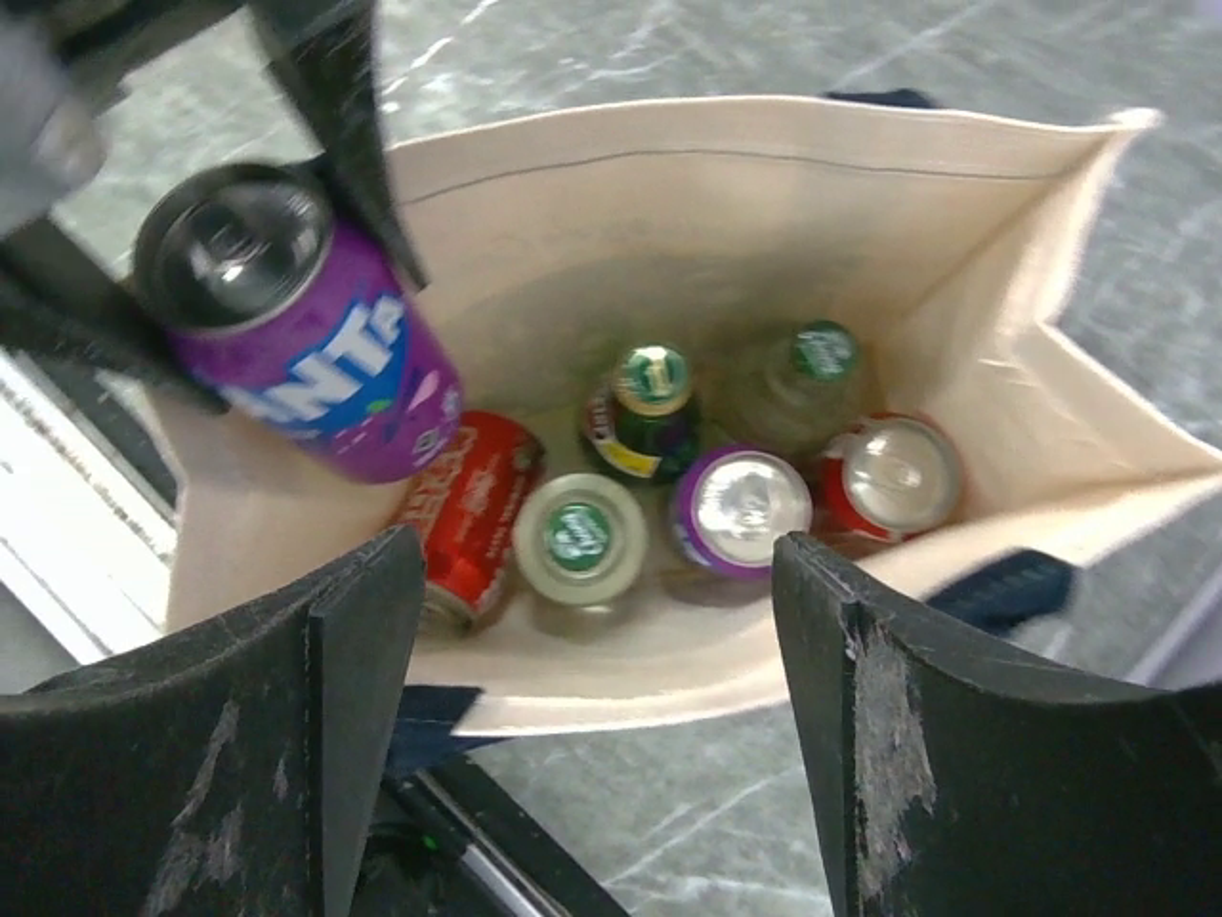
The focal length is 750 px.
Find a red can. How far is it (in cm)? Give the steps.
Position in the image: (459, 516)
Edge pixels: (429, 598), (496, 415)
Apparent size = sqrt((496 - 429)^2 + (598 - 415)^2) = 195 px
True size ≈ 10.4 cm
Depth = focal length * true size / apparent size = 750 * 10.4 / 195 = 40.0 cm
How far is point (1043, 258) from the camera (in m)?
0.247
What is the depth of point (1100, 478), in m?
0.256
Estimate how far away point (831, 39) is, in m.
0.512
